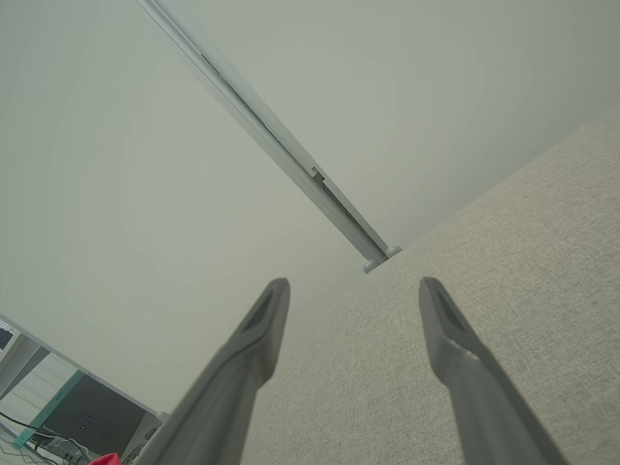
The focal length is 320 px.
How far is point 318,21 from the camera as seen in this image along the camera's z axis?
23.54 inches

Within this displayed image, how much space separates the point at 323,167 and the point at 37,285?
88.2 centimetres

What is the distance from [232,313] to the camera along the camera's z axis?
2.972 feet

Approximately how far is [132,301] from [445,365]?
3.348ft

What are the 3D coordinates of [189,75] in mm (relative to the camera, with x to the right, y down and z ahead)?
(-237, -310, 686)

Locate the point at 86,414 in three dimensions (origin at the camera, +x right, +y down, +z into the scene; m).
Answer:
(-1.224, 0.998, 1.781)

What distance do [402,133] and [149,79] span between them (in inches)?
20.57

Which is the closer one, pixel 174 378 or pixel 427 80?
pixel 427 80

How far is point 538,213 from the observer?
279 millimetres

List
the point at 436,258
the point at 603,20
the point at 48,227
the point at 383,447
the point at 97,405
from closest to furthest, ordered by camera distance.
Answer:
1. the point at 383,447
2. the point at 436,258
3. the point at 603,20
4. the point at 48,227
5. the point at 97,405

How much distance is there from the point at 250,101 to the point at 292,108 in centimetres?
8.6

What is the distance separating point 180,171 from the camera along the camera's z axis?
77.0cm

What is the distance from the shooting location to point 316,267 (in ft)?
2.678

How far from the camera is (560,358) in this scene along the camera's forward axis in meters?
0.165

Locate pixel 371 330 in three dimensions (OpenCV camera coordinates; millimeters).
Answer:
(64, 104, 327)

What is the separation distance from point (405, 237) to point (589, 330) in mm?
579

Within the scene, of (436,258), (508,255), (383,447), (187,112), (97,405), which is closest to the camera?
(383,447)

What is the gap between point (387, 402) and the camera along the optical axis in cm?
23.6

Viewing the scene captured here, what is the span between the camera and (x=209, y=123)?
718 mm

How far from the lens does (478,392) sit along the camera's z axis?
63 mm

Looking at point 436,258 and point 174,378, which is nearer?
point 436,258

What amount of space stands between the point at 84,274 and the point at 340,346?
2.809 ft

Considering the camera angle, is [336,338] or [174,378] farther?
[174,378]
